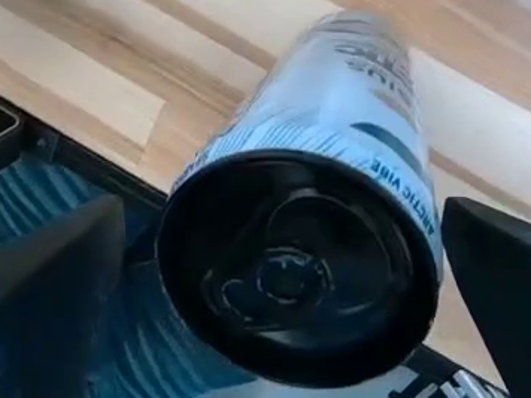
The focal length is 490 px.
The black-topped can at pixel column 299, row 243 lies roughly 0.7 inches from the fingertips.
